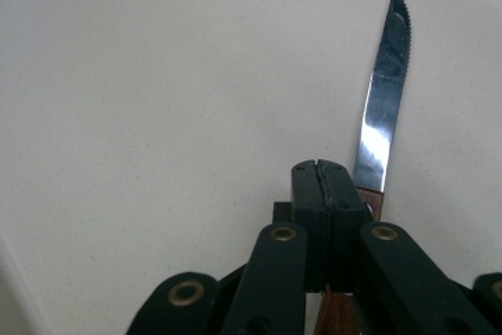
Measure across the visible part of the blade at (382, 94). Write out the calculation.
Real size: about 1.4 cm
Endpoints: (368, 92), (399, 98)
Size in pixels = sqrt((399 - 368)^2 + (98 - 92)^2) = 32 px
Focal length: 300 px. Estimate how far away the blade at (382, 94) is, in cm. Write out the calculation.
Depth = focal length * real size / size in pixels = 300 * 1.4 / 32 = 13.1 cm
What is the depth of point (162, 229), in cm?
12.7
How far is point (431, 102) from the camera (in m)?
0.135
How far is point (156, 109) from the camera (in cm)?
14.5
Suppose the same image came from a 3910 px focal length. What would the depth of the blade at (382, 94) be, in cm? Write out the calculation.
Depth = focal length * real size / size in pixels = 3910 * 1.4 / 32 = 171.1 cm
